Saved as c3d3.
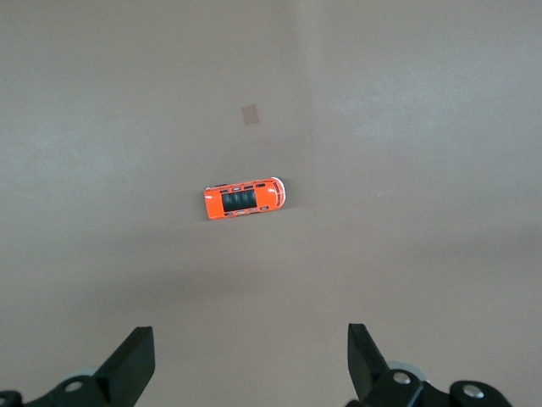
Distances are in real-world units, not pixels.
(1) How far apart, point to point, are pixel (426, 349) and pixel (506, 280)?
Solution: 18.0 cm
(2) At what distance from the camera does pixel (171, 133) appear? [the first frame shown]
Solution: Approximately 52.6 cm.
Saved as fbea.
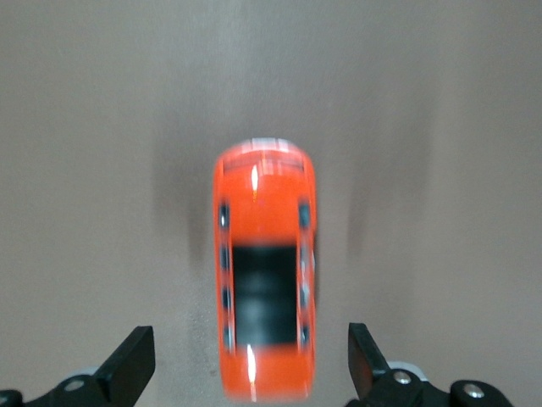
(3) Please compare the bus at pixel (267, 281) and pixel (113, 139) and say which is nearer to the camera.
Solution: Looks like the bus at pixel (267, 281).
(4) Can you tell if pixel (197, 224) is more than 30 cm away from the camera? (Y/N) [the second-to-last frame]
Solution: Y
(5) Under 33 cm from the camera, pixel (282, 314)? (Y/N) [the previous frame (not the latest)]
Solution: N
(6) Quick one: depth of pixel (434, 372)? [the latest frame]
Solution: Around 20.4 cm.
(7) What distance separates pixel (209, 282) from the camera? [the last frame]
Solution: Depth: 19.5 cm.
